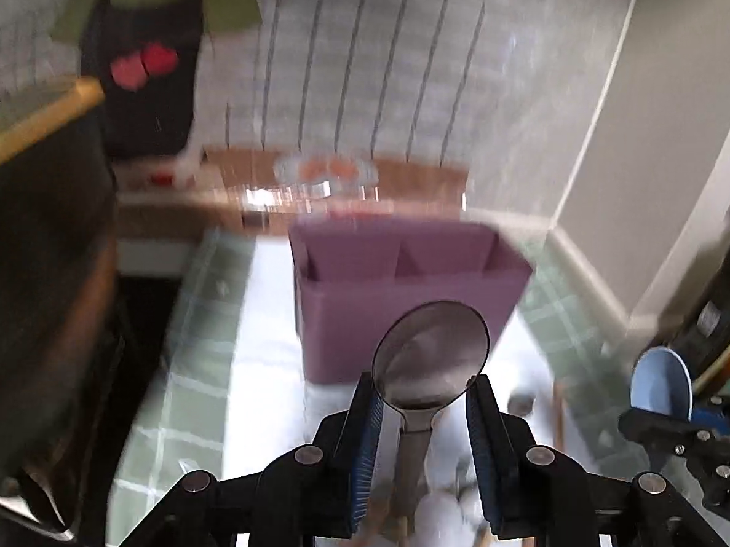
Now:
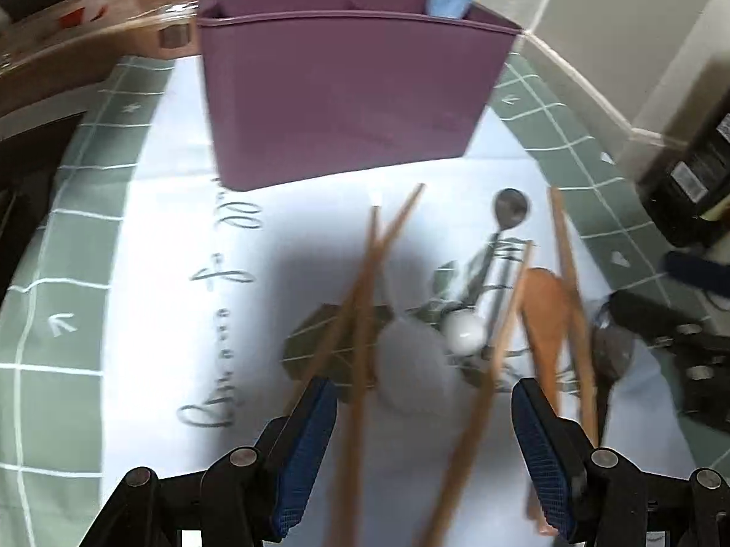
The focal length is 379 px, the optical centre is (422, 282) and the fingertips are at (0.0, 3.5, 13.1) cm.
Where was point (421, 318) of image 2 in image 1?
[449, 492]
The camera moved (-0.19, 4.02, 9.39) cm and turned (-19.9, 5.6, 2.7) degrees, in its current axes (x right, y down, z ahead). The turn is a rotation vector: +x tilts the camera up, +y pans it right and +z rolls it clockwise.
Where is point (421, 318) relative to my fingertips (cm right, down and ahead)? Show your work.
In image 1: (449, 492)
Lens distortion: too large to triangulate
Estimated depth ≈ 18.8 cm
Right of the camera = (x - centre x) · depth / focal length = (421 - 422) · 18.8 / 379 = 0.0 cm
Down from the camera = (y - centre y) · depth / focal length = (318 - 282) · 18.8 / 379 = 1.8 cm
From the fingertips = (right, down, depth) - fingertips = (0.0, 1.8, 18.8) - (0.0, 3.5, 13.1) = (0.0, -1.7, 5.7) cm
Would the fingertips close on that exact spot? no
